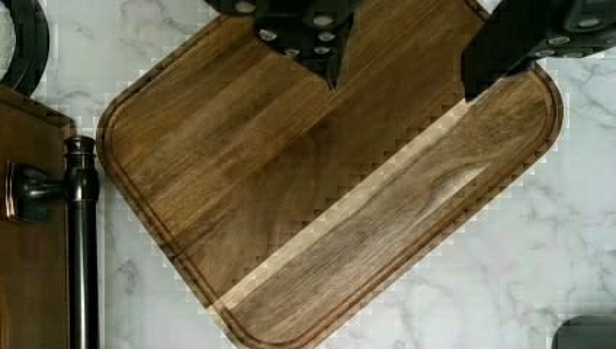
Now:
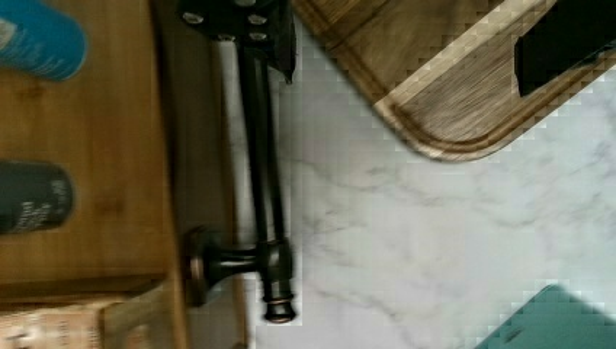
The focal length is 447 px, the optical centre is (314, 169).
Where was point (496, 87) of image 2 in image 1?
[306, 295]
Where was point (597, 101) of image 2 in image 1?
[393, 304]
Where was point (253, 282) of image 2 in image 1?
out of view
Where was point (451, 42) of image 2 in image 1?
[270, 255]
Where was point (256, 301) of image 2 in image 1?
out of view
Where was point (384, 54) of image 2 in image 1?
[216, 264]
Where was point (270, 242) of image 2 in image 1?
out of view
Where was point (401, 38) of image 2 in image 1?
[231, 250]
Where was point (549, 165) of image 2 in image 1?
out of view
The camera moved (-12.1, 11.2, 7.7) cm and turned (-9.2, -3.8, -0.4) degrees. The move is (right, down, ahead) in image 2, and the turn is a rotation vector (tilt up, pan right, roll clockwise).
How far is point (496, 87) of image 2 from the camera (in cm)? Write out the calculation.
Same point in image 1: (306, 295)
Lens distortion: small
Corrected for the turn = (306, 295) rotated by (9.2, 3.8, 0.4) degrees = (335, 220)
Parallax in x = 335 - 496 = -161 px
Pixels from centre = 335 - 314 = 21 px
Depth = (focal length × move right - pixels from centre × move ahead) / parallax = (447 × (-12.1) - 21 × 7.7) / (-161) = (-5408.7 - 161.7) / (-161) = -5570.4 / (-161) = 34.6 cm
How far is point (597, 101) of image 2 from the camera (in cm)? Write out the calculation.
Same point in image 1: (393, 304)
Lens distortion: small
Corrected for the turn = (393, 304) rotated by (9.2, 3.8, 0.4) degrees = (420, 231)
Parallax in x = 420 - 597 = -177 px
Pixels from centre = 420 - 314 = 106 px
Depth = (focal length × move right - pixels from centre × move ahead) / parallax = (447 × (-12.1) - 106 × 7.7) / (-177) = (-5408.7 - 816.2) / (-177) = -6224.9 / (-177) = 35.2 cm
